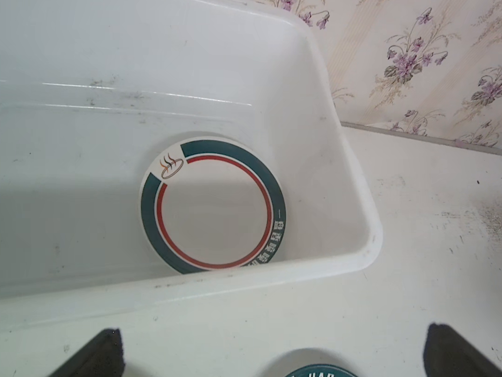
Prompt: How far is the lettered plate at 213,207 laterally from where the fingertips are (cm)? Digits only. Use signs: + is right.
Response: -7.9

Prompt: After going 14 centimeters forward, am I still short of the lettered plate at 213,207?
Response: yes

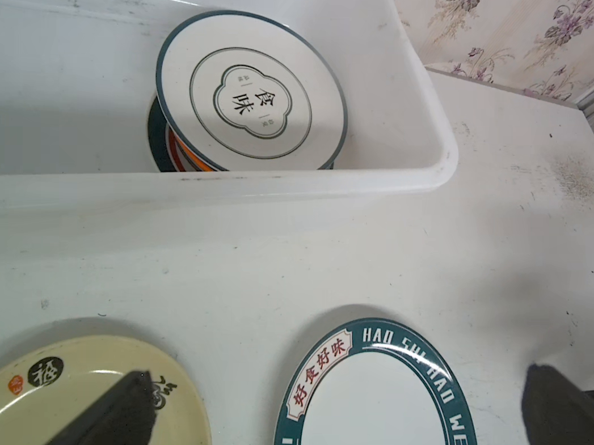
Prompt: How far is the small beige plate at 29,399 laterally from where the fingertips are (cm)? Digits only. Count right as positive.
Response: -18.7

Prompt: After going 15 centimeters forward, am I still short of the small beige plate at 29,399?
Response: no

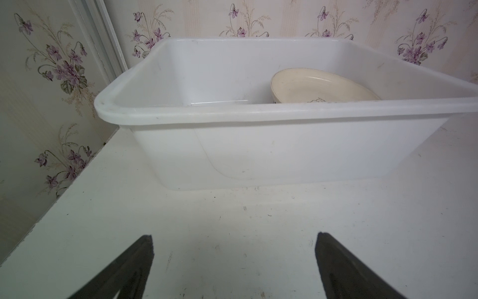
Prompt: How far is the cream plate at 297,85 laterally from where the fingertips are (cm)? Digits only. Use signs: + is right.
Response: 12.7

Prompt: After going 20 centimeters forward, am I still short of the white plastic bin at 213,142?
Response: no

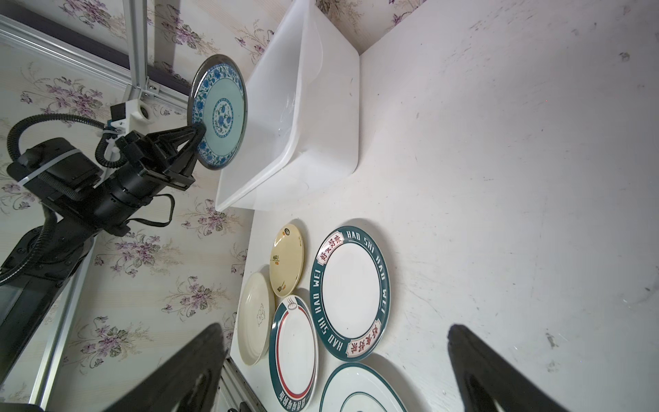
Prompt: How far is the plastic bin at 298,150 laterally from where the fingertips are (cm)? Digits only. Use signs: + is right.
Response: -4.8

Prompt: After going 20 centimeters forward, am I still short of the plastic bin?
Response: yes

